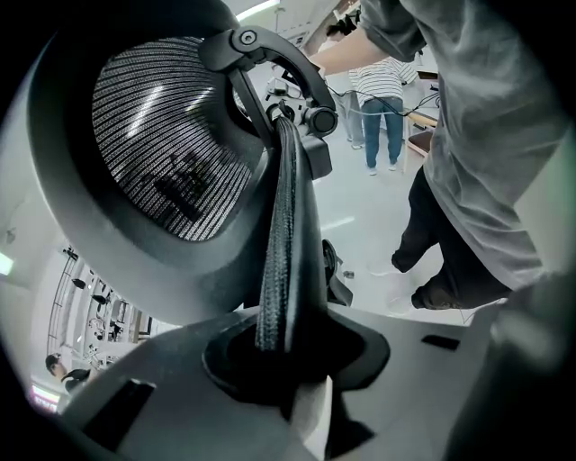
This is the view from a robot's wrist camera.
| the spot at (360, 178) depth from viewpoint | 139.8 cm |
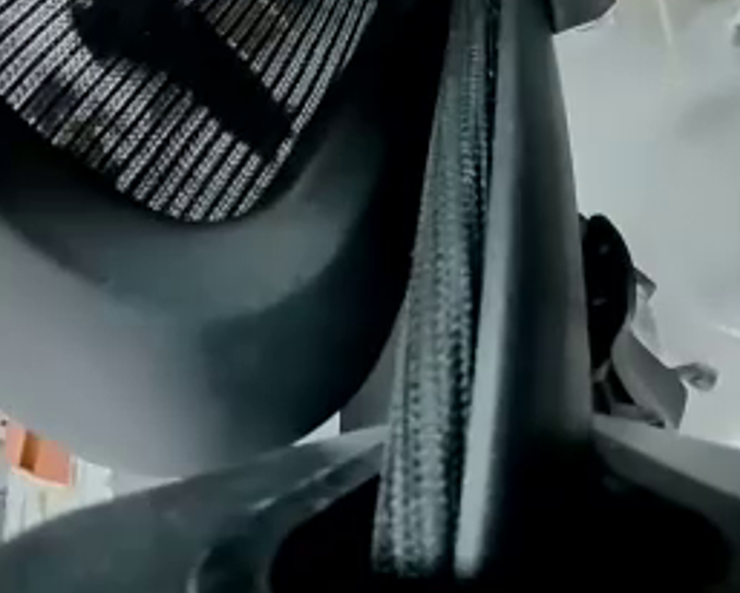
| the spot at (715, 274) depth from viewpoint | 85.0 cm |
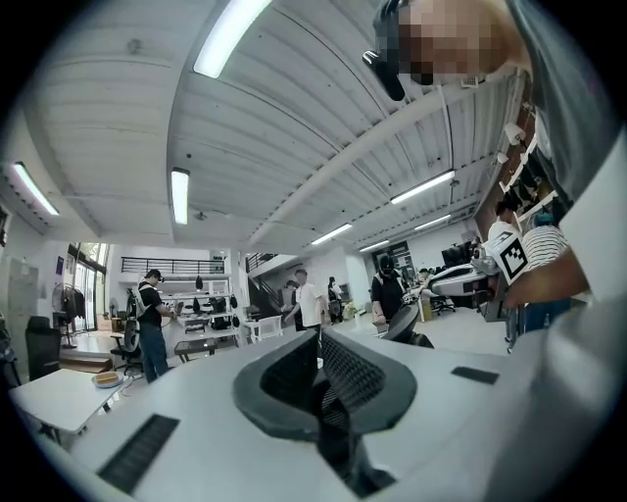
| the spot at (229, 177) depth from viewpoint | 176.9 cm |
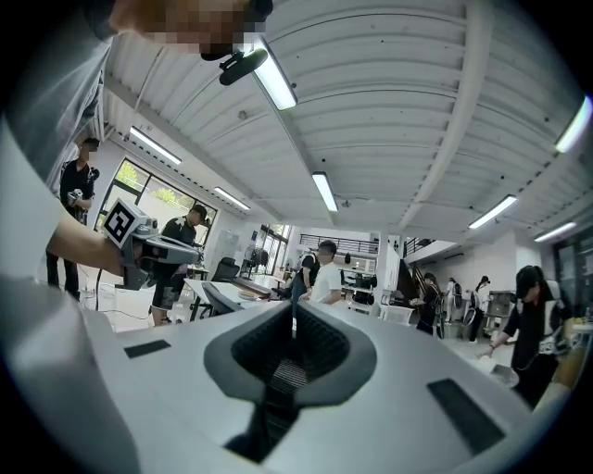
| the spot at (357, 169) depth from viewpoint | 203.1 cm |
